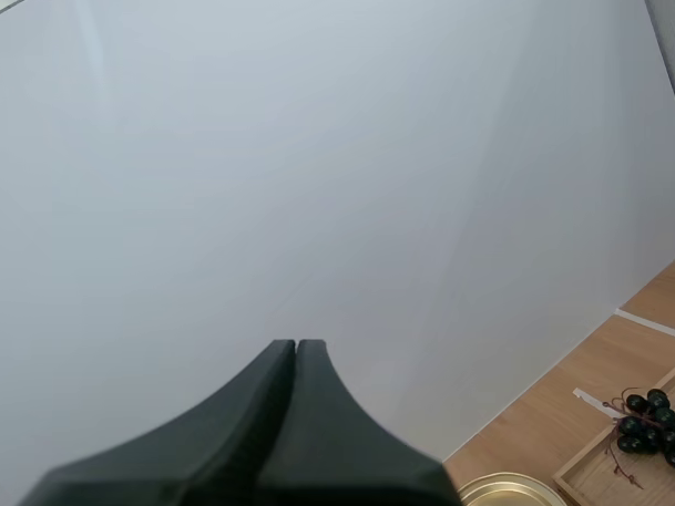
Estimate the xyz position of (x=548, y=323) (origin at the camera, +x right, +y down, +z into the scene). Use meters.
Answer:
(0.336, 0.113, 0.681)

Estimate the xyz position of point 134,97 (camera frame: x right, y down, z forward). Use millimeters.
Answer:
(-204, -156, 433)

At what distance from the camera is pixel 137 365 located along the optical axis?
0.488 metres

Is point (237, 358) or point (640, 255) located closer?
point (237, 358)

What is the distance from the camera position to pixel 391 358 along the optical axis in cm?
59.8

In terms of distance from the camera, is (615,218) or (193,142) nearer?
(193,142)

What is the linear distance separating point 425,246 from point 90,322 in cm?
40.5

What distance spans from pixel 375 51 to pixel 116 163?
0.309 metres

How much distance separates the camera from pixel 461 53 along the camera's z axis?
1.732 feet

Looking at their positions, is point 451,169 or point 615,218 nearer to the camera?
point 451,169

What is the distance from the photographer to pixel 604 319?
28.30 inches

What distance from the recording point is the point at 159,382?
50.0cm

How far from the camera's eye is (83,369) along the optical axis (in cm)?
47.0

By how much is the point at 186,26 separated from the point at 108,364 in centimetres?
37.1

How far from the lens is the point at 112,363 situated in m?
0.479

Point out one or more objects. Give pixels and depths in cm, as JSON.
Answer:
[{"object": "white panel", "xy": [315, 152], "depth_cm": 49.7}]

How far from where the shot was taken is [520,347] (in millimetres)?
673

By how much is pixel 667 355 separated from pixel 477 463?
31.5cm
